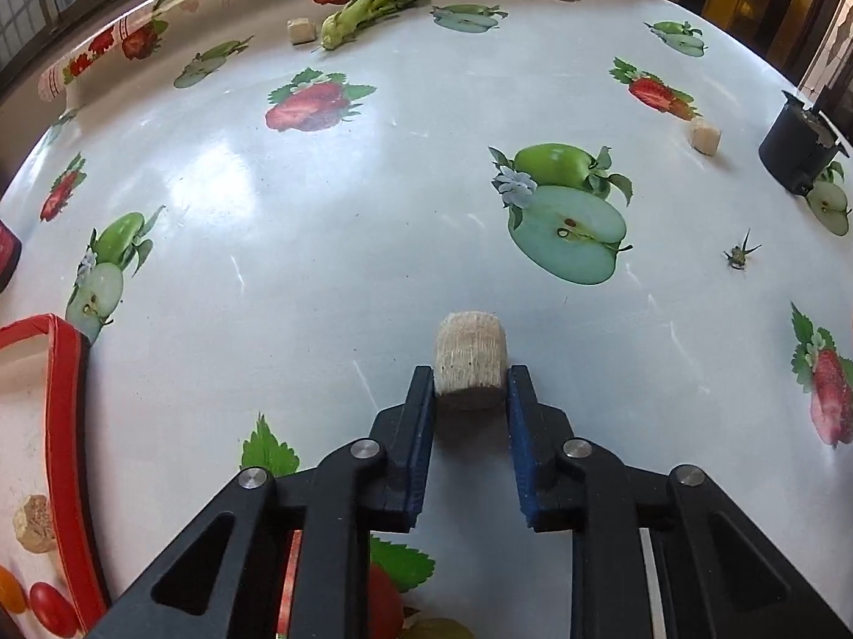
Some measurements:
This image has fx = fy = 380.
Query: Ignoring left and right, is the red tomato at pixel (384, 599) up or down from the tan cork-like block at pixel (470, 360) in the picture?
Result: Down.
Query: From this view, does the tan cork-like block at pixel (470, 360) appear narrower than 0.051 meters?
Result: Yep.
